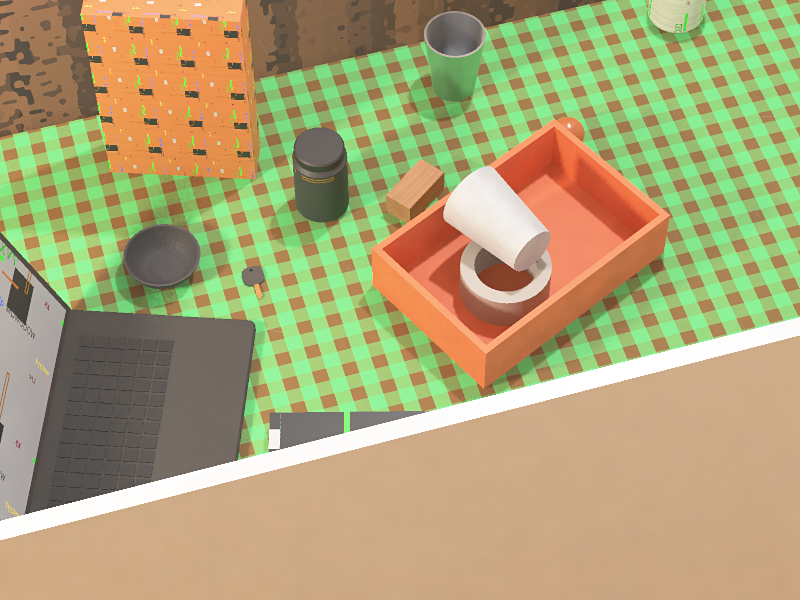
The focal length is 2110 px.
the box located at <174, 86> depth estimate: 2.52 metres
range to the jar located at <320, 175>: 2.54 metres
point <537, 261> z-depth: 2.52 metres
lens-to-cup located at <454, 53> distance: 2.74 metres
